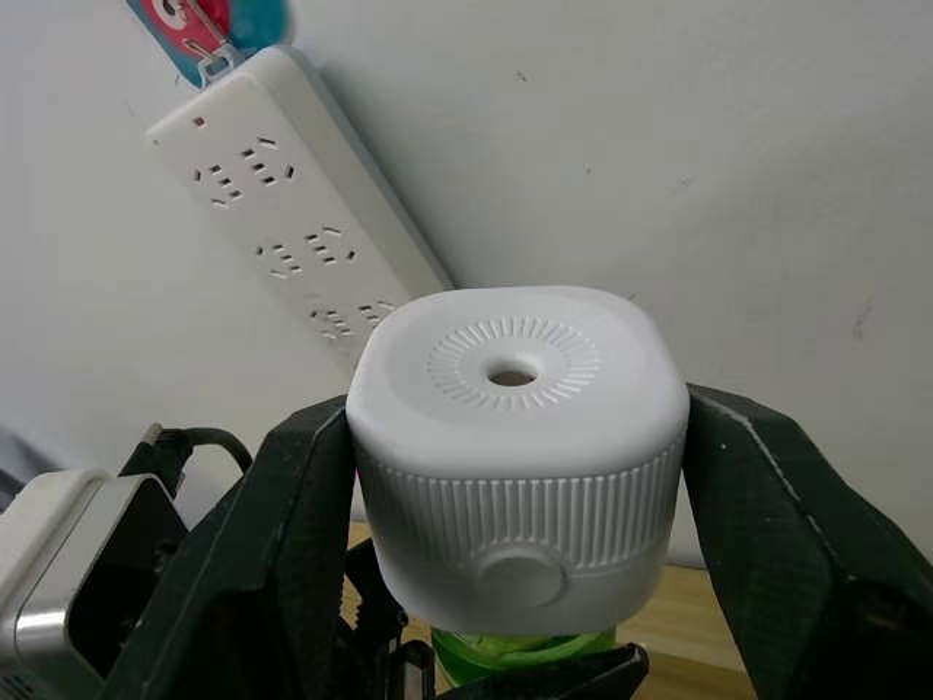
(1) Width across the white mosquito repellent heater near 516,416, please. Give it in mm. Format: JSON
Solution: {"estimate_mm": 49}
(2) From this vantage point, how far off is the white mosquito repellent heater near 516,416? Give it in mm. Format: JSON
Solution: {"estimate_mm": 86}
